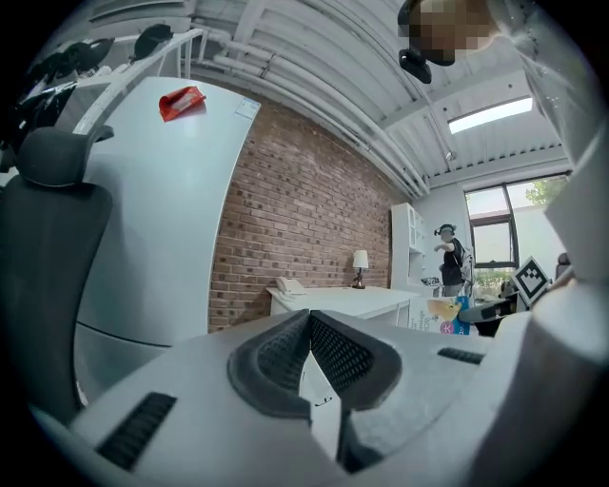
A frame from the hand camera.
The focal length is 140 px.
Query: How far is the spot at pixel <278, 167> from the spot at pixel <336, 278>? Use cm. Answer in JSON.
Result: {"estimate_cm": 111.4}
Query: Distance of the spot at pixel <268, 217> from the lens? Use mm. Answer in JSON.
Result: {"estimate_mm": 1024}
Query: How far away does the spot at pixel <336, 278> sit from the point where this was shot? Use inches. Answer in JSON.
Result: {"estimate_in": 52.7}
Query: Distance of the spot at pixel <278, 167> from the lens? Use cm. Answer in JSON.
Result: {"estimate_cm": 108.6}
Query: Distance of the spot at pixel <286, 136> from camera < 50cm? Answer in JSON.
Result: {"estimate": false}
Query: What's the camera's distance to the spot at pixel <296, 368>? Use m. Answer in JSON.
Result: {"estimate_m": 0.084}
